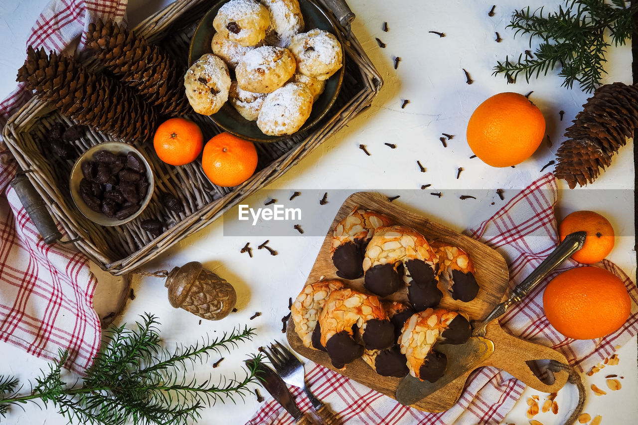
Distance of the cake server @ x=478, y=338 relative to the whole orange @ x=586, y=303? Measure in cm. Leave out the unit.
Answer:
10.9
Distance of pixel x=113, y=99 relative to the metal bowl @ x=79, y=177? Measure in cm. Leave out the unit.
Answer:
8.7
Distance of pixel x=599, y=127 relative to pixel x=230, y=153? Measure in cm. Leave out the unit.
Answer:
35.7
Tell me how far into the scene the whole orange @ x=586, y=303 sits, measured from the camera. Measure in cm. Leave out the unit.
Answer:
56.0
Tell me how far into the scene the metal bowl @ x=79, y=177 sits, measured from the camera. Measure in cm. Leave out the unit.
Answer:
57.6
